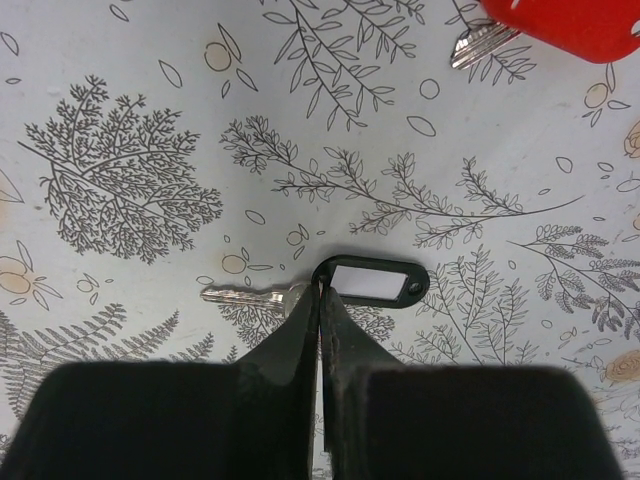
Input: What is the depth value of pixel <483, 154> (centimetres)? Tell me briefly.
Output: Pixel <483, 154> has a depth from the camera of 13.1 cm.
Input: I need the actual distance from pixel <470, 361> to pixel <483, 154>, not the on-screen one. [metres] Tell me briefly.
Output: Pixel <483, 154> lies at a distance from pixel <470, 361> of about 0.112 m.
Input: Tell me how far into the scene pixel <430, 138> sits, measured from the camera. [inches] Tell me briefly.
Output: Pixel <430, 138> has a depth from the camera of 5.0 in.
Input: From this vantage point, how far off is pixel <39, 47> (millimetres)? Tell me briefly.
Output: From where the picture was taken, pixel <39, 47> is about 102 mm away.
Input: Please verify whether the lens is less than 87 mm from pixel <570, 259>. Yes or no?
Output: no
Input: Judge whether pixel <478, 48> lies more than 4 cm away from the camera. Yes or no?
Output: yes
